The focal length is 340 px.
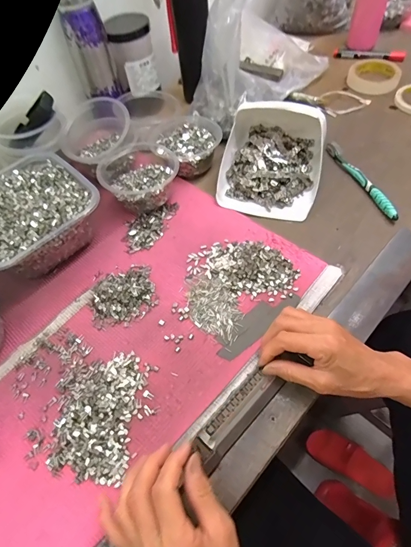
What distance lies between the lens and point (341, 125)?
24.26 inches

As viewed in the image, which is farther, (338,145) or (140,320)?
(338,145)

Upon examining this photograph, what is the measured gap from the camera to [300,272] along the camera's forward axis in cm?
44.2

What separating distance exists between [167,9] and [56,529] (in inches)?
29.51

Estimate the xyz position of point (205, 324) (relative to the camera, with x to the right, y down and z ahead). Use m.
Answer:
(-0.001, 0.062, 0.414)

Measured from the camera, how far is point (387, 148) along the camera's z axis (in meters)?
0.570

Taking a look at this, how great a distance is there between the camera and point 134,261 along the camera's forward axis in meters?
0.477

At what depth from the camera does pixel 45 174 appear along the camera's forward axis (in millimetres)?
492

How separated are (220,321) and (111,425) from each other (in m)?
0.166

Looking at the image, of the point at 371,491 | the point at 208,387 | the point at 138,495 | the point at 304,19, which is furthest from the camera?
the point at 371,491

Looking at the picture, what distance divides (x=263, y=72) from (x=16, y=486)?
2.671 feet

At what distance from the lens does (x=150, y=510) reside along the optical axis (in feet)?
0.858

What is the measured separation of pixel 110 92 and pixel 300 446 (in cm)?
101.7

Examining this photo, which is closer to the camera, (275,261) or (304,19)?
(275,261)

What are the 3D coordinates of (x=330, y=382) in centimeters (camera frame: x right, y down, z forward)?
(12.0, 10.5, 32.6)

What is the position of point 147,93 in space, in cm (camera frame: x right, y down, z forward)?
(-11.0, -34.1, 64.0)

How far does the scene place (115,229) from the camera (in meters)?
0.515

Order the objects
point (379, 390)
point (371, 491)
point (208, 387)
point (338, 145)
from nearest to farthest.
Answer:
point (379, 390) < point (208, 387) < point (338, 145) < point (371, 491)

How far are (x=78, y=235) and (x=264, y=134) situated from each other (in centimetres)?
33.2

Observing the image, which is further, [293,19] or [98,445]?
[293,19]

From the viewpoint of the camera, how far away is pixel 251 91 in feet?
2.045

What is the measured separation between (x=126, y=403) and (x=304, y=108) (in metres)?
0.475

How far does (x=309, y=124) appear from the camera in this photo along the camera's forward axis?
55.7cm
